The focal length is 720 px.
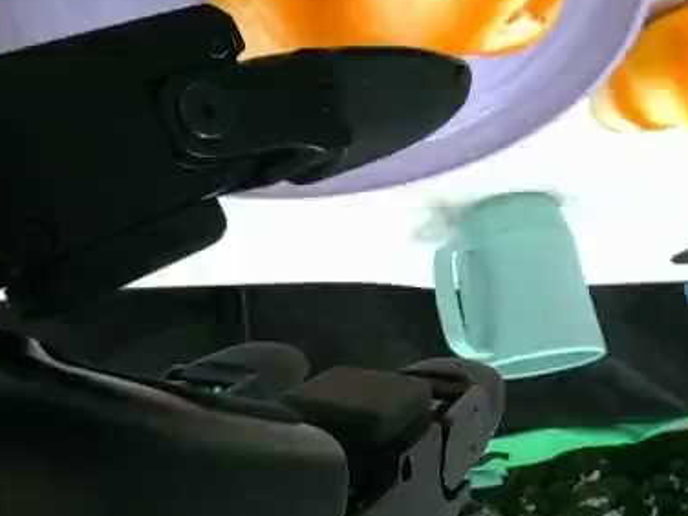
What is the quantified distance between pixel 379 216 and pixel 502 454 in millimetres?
715

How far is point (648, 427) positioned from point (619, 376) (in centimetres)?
9.3

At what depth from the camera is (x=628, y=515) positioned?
393.8 centimetres

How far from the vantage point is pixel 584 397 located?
2.986ft

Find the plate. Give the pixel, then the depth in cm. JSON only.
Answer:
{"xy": [582, 26], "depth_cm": 24.1}

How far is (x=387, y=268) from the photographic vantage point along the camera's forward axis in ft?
1.65

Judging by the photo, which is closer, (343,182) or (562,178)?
(343,182)

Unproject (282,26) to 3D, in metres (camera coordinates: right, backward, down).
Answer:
(-0.015, -0.175, -0.056)

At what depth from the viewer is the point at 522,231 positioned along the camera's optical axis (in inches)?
15.83

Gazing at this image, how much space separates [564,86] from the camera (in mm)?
263

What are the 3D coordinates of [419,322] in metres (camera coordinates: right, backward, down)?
(0.095, -0.898, 0.082)

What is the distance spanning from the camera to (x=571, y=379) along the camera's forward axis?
912 millimetres

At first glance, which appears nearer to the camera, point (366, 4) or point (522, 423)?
point (366, 4)

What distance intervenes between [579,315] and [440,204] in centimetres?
9.9

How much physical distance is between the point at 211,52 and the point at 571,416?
90.3 cm

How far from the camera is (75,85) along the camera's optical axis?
2.87 inches

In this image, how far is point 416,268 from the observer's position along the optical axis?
0.51m

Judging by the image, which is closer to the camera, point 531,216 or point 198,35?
point 198,35
